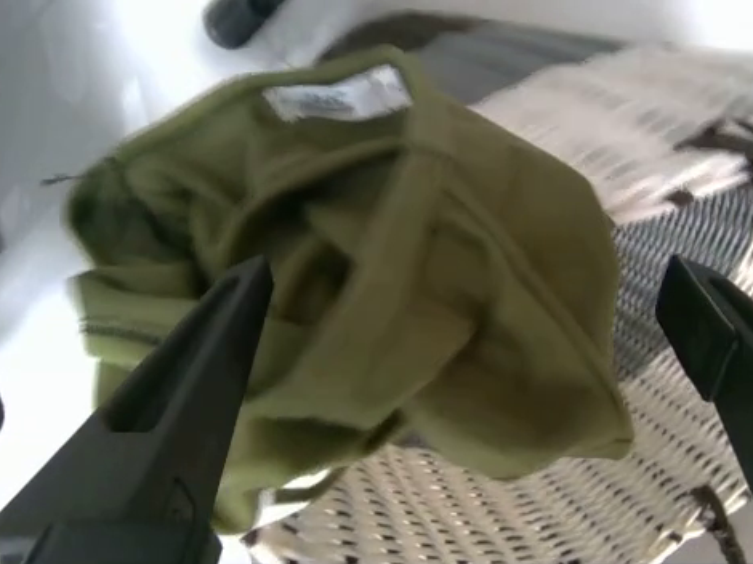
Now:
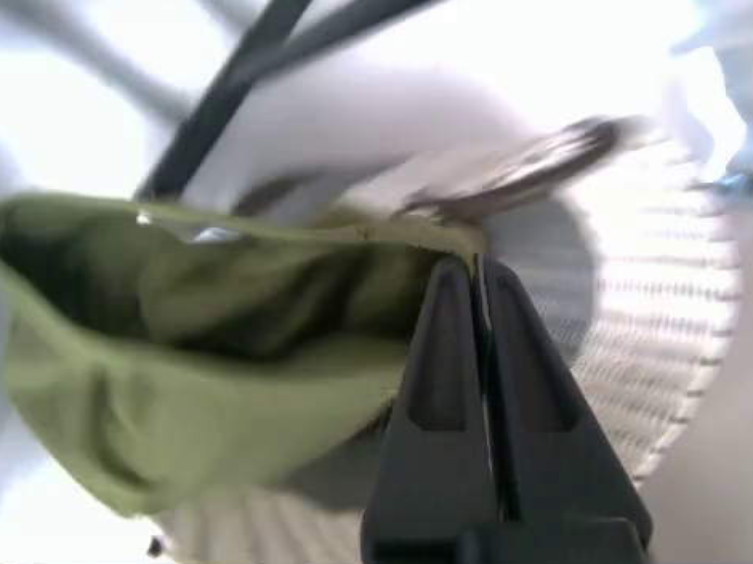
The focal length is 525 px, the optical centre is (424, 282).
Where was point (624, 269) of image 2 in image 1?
out of view
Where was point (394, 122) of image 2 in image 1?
out of view
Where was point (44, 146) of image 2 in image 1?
out of view
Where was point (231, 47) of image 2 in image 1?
out of view
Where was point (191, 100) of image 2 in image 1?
out of view
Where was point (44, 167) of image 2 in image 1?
out of view
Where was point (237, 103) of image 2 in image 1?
out of view
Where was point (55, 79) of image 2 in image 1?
out of view
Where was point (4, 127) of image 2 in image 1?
out of view
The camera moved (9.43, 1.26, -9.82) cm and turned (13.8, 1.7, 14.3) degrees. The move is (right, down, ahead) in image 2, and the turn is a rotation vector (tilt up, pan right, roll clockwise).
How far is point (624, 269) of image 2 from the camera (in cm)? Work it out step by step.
Same point in image 1: out of view, so can't triangulate
Depth by eye: about 57.8 cm
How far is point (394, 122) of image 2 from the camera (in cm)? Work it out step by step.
Same point in image 1: out of view, so can't triangulate
Depth by eye: about 77.3 cm
